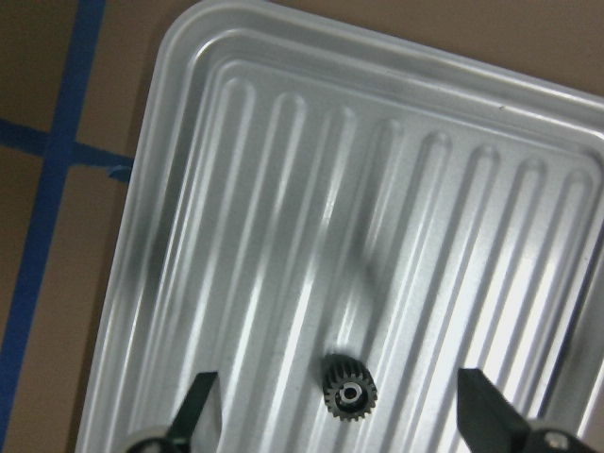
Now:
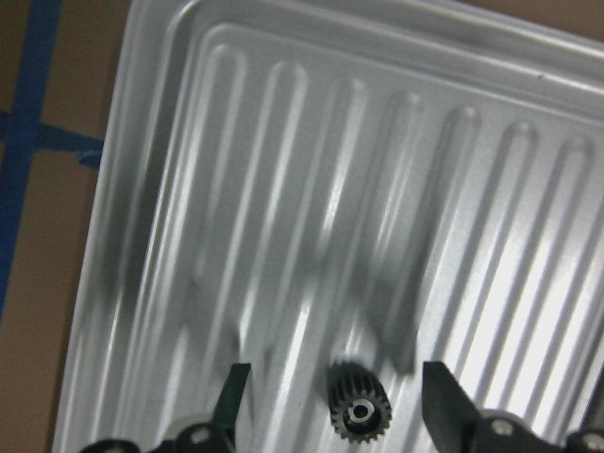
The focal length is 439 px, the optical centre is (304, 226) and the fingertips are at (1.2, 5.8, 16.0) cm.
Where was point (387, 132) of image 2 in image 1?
[373, 153]
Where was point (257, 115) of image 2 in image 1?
[263, 138]
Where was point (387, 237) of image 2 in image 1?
[373, 242]
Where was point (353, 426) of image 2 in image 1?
[344, 405]
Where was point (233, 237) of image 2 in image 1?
[241, 241]
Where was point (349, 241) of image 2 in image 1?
[341, 245]
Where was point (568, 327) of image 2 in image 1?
[528, 320]
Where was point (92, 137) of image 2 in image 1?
[121, 154]
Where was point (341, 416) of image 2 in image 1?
[333, 397]
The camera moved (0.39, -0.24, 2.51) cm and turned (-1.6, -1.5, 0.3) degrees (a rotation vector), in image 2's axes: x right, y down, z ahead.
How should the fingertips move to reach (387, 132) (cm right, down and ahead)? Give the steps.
Same point in image 1: (373, 153)
Lens distortion: small
Corrected for the turn = (373, 153) rotated by (1.6, 1.5, -0.3) degrees = (385, 140)
Parallax in y = 140 - 132 = 8 px, too small to triangulate
Depth ≈ 14.7 cm
Right of the camera = (x - centre x) * depth / focal length = (387 - 304) * 14.7 / 439 = 2.8 cm
Down from the camera = (y - centre y) * depth / focal length = (132 - 226) * 14.7 / 439 = -3.1 cm
From the fingertips = (right, down, depth) - fingertips = (2.8, -3.1, 14.7) - (1.2, 5.8, 16.0) = (1.6, -8.9, -1.3) cm
Between the fingers? no
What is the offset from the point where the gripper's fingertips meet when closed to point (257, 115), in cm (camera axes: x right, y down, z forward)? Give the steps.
Same point in image 1: (263, 138)
Lens distortion: small
Corrected for the turn = (263, 138) rotated by (1.6, 1.5, -0.3) degrees = (274, 126)
Parallax in x = 274 - 257 = 17 px
Pixels from centre = 274 - 304 = -30 px
Depth = (focal length * move right - pixels from centre * move ahead) / parallax = (439 * 0.39 - (-30) * 2.51) / 17 = (171.21 - (-75.3)) / 17 = 246.51 / 17 = 14.5 cm
Right of the camera = (x - centre x) * depth / focal length = (257 - 304) * 14.5 / 439 = -1.6 cm
Down from the camera = (y - centre y) * depth / focal length = (115 - 226) * 14.5 / 439 = -3.7 cm
From the fingertips = (right, down, depth) - fingertips = (-1.6, -3.7, 14.5) - (1.2, 5.8, 16.0) = (-2.8, -9.5, -1.5) cm
Between the fingers? no
